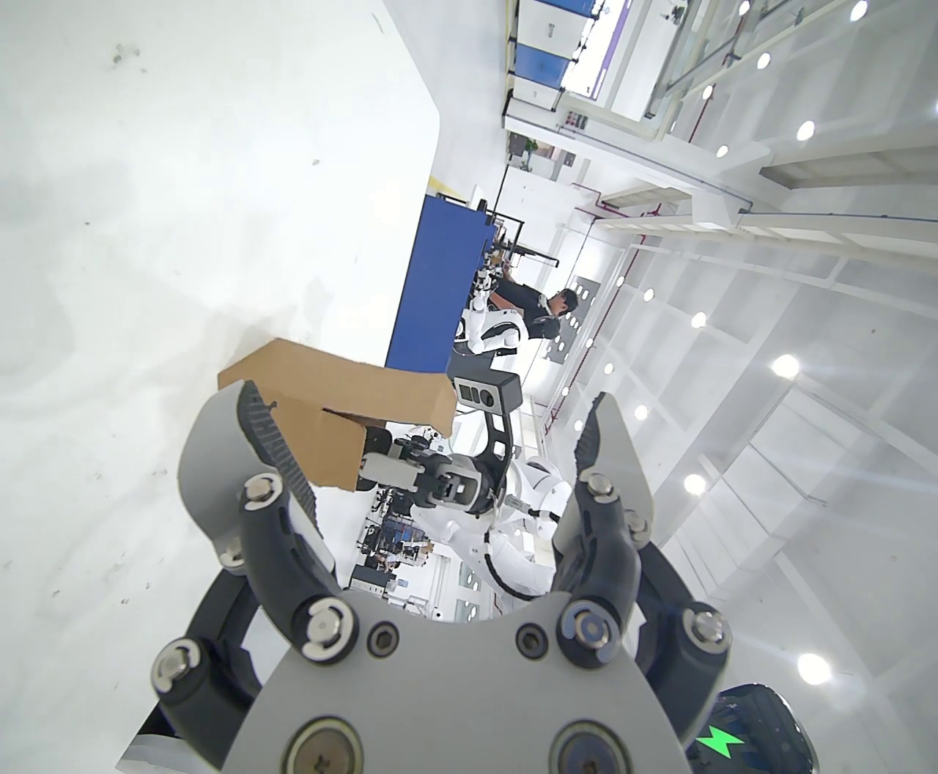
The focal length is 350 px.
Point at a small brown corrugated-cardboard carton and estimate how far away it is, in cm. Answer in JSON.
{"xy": [327, 396], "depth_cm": 25.8}
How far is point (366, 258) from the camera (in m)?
0.475
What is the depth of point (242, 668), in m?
0.071
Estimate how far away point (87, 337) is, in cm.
14.7
